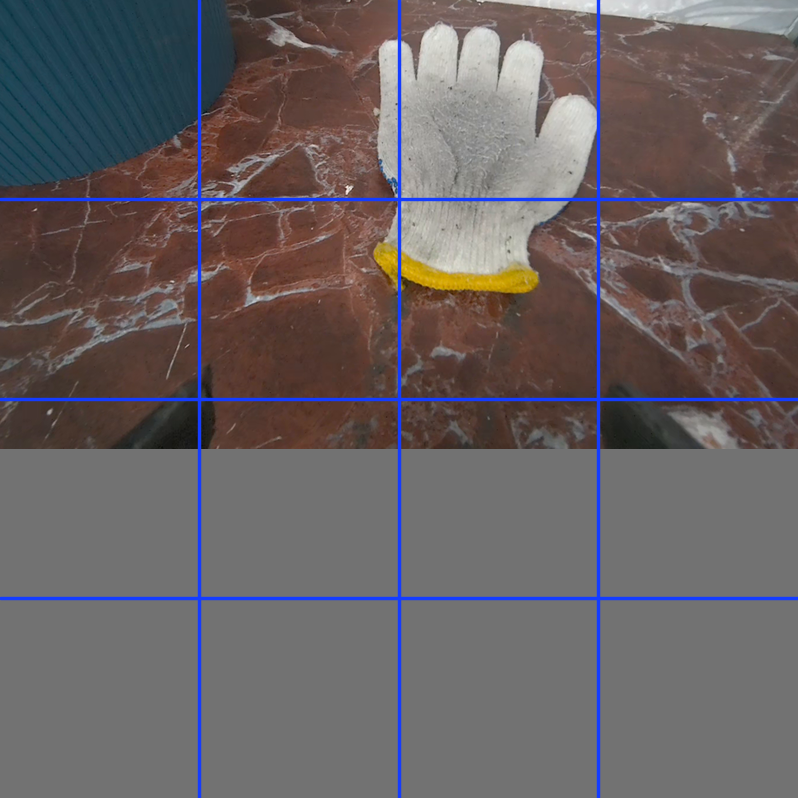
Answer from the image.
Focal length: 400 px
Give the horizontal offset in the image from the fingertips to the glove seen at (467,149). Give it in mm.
42 to the right
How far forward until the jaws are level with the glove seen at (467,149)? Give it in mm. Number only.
159
